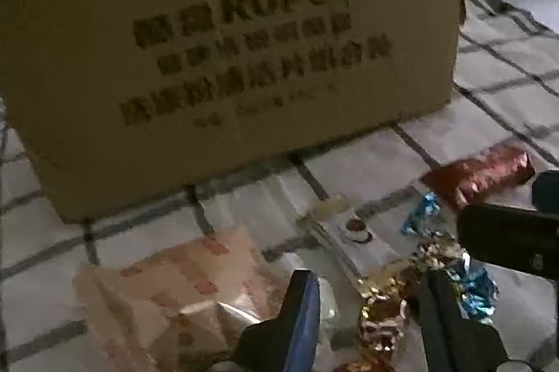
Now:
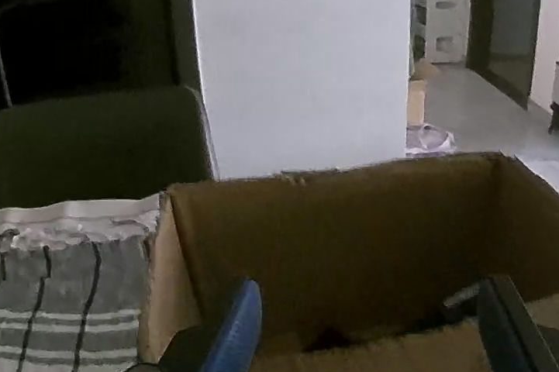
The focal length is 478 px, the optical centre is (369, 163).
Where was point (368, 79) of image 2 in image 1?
out of view
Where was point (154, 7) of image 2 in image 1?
out of view
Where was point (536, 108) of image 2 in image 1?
out of view
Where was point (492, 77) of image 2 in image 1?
out of view
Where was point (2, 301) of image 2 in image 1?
out of view
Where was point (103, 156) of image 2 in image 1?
out of view
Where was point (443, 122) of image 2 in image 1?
out of view
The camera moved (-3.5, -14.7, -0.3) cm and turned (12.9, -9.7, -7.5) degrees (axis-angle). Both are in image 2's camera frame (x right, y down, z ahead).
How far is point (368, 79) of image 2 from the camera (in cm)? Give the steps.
In image 1: out of view, so can't triangulate
Depth ≈ 136.4 cm
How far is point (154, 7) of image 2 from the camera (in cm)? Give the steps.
In image 1: out of view, so can't triangulate
Depth ≈ 122.0 cm
